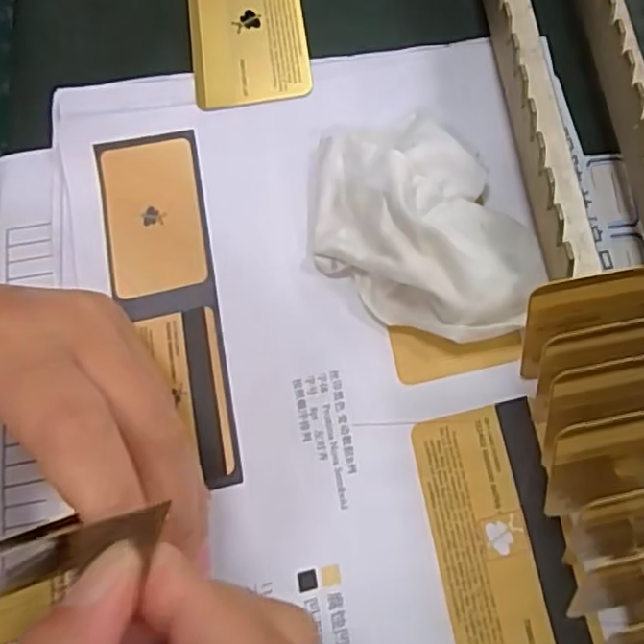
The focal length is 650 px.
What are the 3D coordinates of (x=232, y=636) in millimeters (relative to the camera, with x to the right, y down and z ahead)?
(-16, 62, 145)

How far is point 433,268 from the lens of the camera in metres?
0.229

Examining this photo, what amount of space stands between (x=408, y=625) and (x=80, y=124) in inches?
9.03

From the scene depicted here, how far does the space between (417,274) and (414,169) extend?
0.145 feet

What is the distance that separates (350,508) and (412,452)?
1.13 inches

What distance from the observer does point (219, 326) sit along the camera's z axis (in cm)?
26.5

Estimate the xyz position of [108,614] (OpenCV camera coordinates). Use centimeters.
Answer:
(-4.1, 5.8, 15.0)

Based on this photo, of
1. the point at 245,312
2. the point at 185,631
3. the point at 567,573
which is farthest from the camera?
the point at 245,312

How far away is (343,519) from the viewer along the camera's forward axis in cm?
24.3

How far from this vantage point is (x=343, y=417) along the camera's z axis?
24.9 centimetres

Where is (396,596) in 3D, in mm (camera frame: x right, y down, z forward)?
(28, 92, 236)

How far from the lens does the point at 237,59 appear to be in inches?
11.02

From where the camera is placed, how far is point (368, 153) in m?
0.246

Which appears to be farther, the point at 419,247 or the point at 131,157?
the point at 131,157

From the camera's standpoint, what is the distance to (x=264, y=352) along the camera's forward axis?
0.259 m

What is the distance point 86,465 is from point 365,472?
4.03 inches

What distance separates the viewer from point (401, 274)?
232 mm

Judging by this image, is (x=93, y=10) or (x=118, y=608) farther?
(x=93, y=10)

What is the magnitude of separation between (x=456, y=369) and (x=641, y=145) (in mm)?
108

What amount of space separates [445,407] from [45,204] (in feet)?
0.593

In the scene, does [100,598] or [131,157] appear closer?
[100,598]

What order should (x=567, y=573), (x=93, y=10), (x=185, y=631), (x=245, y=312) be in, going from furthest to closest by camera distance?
(x=93, y=10), (x=245, y=312), (x=567, y=573), (x=185, y=631)

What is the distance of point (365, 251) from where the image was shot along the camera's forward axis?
0.793 feet
